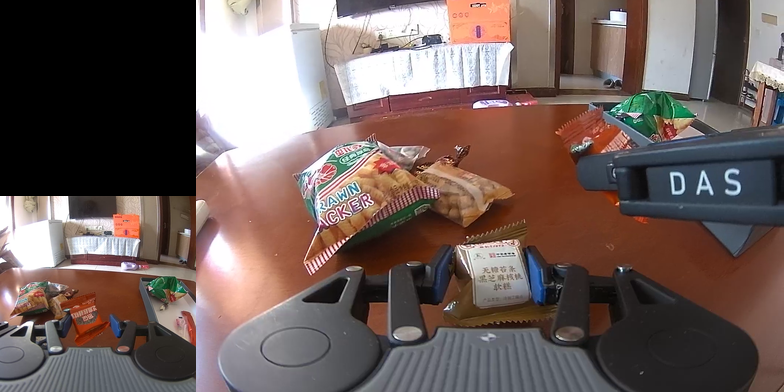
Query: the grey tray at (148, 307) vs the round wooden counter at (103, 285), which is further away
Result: The round wooden counter.
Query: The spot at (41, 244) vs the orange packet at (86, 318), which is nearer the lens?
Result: The orange packet at (86, 318).
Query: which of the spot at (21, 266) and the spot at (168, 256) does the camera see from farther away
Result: The spot at (168, 256).
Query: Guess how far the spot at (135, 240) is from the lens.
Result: Approximately 163.8 cm.
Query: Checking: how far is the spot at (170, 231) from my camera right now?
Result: Approximately 272.2 cm.
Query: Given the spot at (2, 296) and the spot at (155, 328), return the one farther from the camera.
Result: The spot at (2, 296).
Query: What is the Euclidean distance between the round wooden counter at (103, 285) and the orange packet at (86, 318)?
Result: Approximately 29.1 cm.
